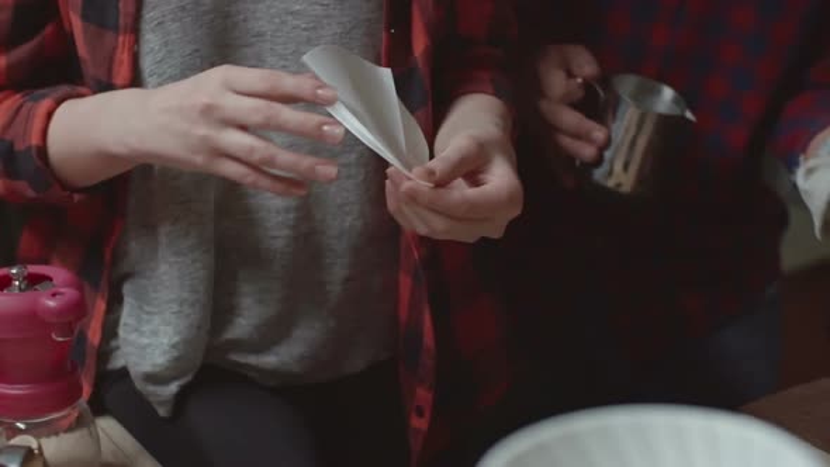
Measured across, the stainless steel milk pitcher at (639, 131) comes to eight centimetres.
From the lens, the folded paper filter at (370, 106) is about one hundred thirty-one centimetres away.
